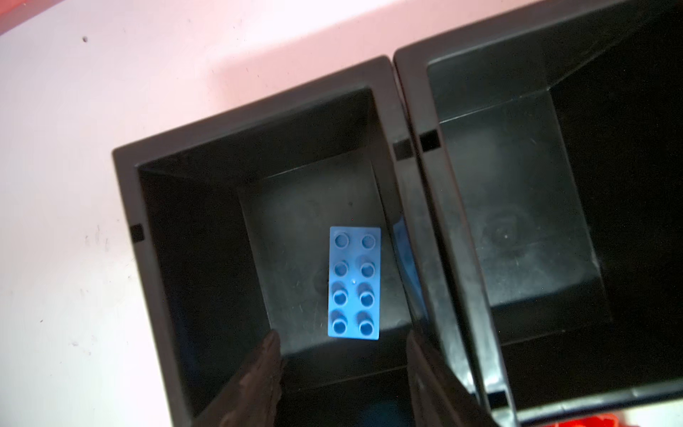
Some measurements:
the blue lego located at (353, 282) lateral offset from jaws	right 0.007 m
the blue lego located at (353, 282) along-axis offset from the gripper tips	0.052 m
